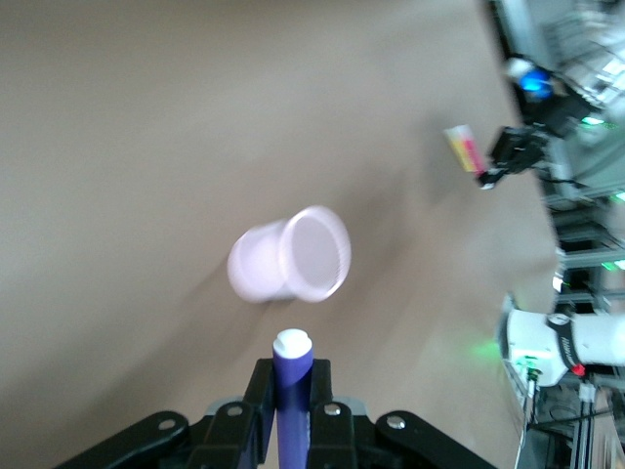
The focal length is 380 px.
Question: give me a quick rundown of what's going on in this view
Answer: The black gripper at the bottom is holding a purple marker-like stick with a white tip, and a white cup lies on its side on the plain beige surface just beyond it. At the right there's other robot hardware, including a black gripper holding a small yellow and pink item and a white cylindrical arm section.

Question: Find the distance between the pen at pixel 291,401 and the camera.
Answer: 14.7 cm

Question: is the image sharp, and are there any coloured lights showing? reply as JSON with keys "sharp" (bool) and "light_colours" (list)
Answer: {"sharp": false, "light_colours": ["blue", "green", "red"]}

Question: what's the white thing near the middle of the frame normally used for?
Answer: Holding drinks

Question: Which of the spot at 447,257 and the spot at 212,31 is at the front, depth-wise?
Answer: The spot at 212,31

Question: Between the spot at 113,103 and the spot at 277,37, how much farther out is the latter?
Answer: 17.5 cm

